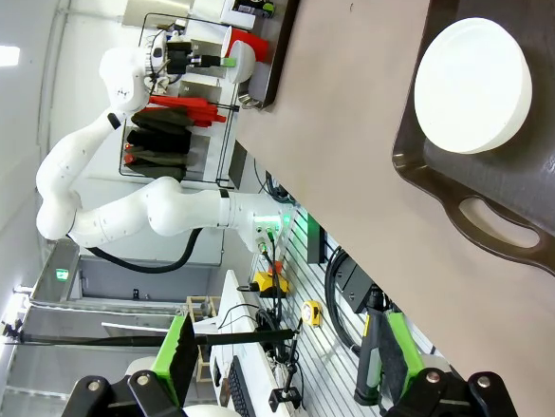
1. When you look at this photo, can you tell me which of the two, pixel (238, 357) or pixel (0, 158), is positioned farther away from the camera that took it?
Pixel (0, 158)
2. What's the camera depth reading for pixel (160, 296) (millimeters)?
~4714 mm
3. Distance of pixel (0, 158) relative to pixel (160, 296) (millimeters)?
~2935 mm
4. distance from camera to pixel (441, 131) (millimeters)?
~249 mm
